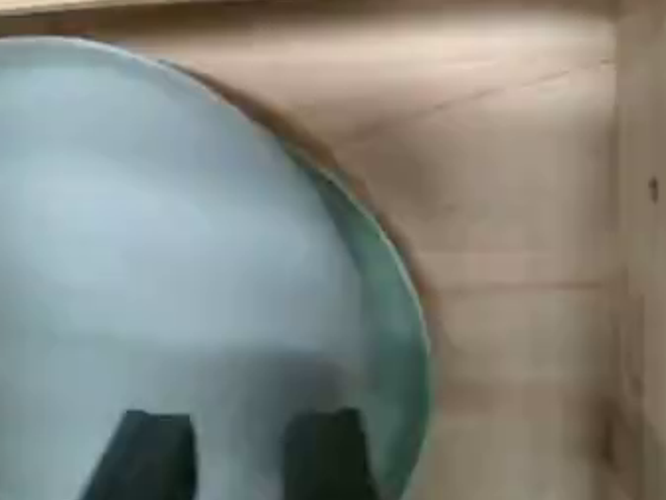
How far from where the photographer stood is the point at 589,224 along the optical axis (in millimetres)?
229

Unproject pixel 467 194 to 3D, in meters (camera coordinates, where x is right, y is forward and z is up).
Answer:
(0.040, 0.232, 0.017)

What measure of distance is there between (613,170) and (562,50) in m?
0.038

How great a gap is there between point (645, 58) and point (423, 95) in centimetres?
6.2

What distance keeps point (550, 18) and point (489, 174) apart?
1.86 inches

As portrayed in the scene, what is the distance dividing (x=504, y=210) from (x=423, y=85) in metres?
0.045

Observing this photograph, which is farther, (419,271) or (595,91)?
(419,271)

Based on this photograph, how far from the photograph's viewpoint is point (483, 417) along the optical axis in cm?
25.6

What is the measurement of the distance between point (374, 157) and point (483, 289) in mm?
54

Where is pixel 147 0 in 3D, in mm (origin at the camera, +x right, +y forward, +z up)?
(-39, 155, 52)

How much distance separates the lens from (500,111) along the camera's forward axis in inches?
8.74

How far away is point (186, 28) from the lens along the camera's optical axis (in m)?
0.223

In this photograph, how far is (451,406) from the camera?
0.256m

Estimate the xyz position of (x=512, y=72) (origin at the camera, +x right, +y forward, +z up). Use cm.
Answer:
(5.1, 21.8, 5.1)

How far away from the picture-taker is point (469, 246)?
0.237 m

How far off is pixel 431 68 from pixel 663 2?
0.068 meters

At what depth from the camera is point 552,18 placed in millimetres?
211

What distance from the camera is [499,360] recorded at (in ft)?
0.814

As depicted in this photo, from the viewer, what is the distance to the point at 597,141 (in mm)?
221
